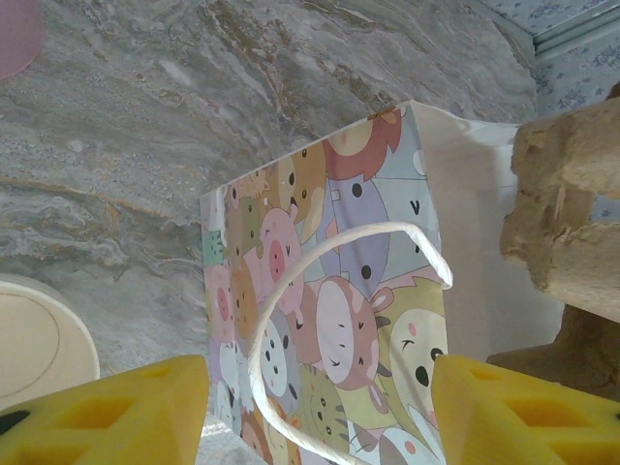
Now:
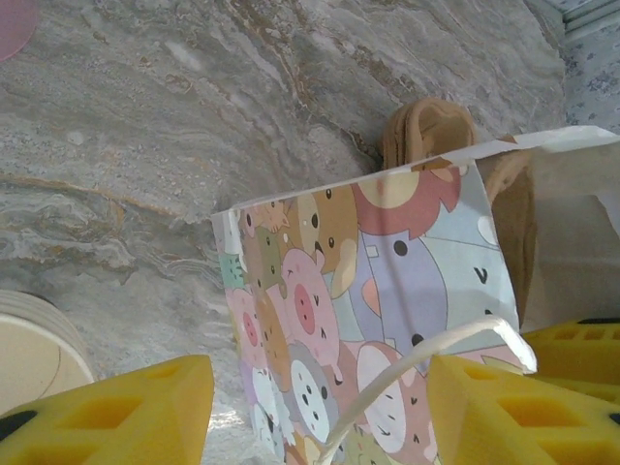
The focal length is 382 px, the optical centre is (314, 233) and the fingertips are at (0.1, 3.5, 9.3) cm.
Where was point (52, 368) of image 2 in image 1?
[52, 350]
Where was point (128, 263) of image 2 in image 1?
[122, 261]
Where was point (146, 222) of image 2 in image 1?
[139, 223]
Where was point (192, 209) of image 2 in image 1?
[182, 212]
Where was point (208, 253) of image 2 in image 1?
[197, 253]
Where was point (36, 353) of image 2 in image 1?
[37, 335]
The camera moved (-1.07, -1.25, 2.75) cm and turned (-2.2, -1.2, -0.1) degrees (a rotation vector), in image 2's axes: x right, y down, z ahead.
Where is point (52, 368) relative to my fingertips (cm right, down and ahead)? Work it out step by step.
Same point in image 1: (52, 350)
Lens distortion: small
With the camera's turn undone = (52, 350) rotated by (2.2, 1.2, 0.1) degrees = (66, 332)
Disparity in y = 332 - 368 = -36 px
Pixels from centre = 332 - 233 = 99 px
Depth = (focal length * move down - pixels from centre * move ahead) / disparity = (382 * (-1.25) - 99 * 2.75) / (-36) = (-477.5 - 272.25) / (-36) = -749.75 / (-36) = 20.8 cm
Right of the camera: about -14.5 cm
Down from the camera: about 7.5 cm
From the fingertips = (right, down, depth) - fingertips = (-14.5, 7.5, 20.8) - (0.1, 3.5, 9.3) = (-14.6, 4.0, 11.5) cm
Between the fingers? no
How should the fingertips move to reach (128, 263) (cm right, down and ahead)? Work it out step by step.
Same point in image 1: (122, 261)
Lens distortion: small
With the camera's turn undone = (122, 261) rotated by (2.2, 1.2, 0.1) degrees = (132, 246)
Disparity in y = 246 - 263 = -17 px
Pixels from centre = 246 - 233 = 13 px
Depth = (focal length * move down - pixels from centre * move ahead) / disparity = (382 * (-1.25) - 13 * 2.75) / (-17) = (-477.5 - 35.75) / (-17) = -513.25 / (-17) = 30.2 cm
Right of the camera: about -14.9 cm
Down from the camera: about 2.4 cm
From the fingertips = (right, down, depth) - fingertips = (-14.9, 2.4, 30.2) - (0.1, 3.5, 9.3) = (-15.0, -1.1, 20.9) cm
Between the fingers? no
